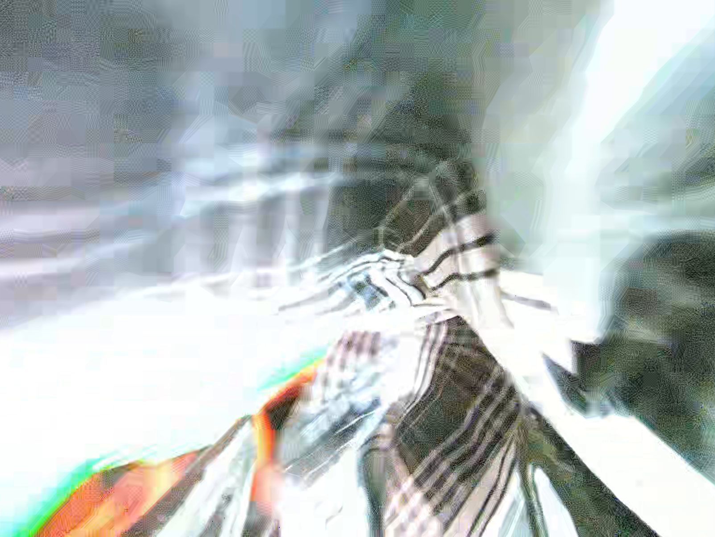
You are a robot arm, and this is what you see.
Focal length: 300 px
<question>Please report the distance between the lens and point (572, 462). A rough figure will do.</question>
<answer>about 7 cm</answer>
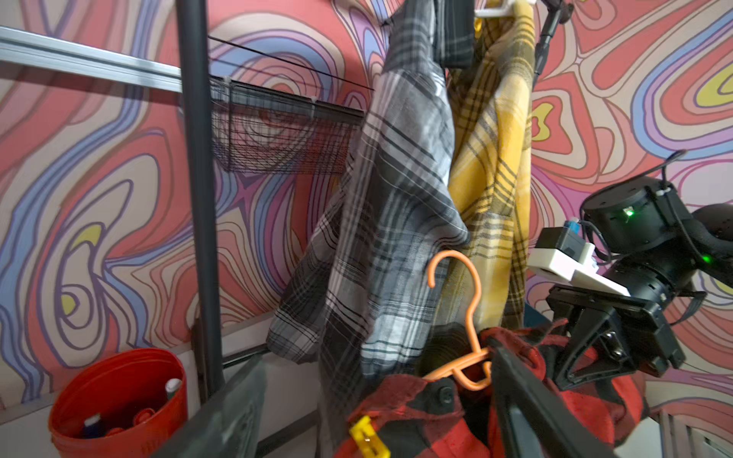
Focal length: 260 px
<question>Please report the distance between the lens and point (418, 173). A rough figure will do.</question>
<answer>about 18 cm</answer>
